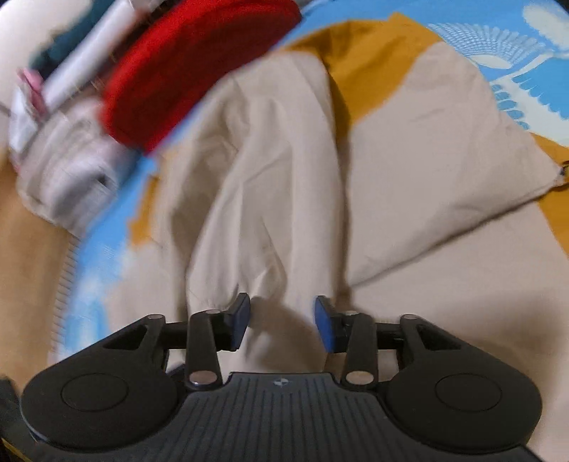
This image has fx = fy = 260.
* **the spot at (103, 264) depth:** 63.6 cm
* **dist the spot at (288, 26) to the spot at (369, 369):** 67.6 cm
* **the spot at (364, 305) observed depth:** 18.5 cm
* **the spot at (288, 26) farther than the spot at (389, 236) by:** 28.7 cm
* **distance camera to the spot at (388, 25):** 22.4 cm
